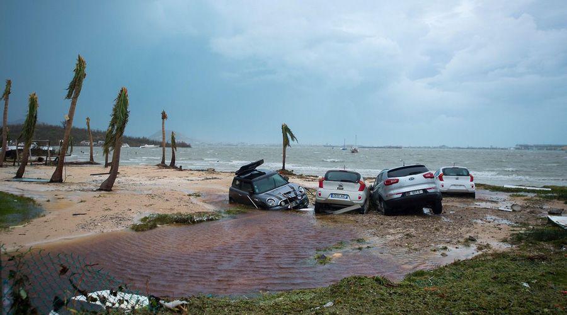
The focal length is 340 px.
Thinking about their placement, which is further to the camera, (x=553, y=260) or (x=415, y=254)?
(x=415, y=254)

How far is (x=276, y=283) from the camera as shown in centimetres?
527

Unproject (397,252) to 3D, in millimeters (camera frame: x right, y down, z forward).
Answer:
(2337, 1962, 6891)

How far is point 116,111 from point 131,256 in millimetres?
11180

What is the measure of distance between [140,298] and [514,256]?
19.2 ft

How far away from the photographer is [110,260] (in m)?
6.59

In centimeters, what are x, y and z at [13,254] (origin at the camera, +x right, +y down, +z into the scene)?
(-519, 186, 645)

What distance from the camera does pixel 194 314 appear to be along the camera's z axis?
12.0 ft

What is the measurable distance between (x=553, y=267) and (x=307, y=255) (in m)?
3.98

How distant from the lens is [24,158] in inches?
787

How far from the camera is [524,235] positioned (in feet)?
25.3

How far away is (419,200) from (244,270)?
688 cm

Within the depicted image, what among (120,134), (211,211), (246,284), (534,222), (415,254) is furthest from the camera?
(120,134)

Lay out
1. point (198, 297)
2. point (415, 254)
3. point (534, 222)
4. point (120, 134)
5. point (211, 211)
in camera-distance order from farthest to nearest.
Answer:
point (120, 134) > point (211, 211) > point (534, 222) > point (415, 254) > point (198, 297)

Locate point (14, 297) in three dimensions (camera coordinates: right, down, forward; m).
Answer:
(-2.28, 1.19, 2.84)

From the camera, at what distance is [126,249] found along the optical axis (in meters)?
7.37

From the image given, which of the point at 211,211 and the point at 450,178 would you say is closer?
the point at 211,211

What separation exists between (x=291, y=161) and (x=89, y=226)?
56006 millimetres

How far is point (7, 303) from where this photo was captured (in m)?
2.94

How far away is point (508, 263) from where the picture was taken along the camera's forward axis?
5234 mm

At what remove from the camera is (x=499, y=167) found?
169 ft

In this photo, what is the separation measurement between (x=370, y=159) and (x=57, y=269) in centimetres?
7334
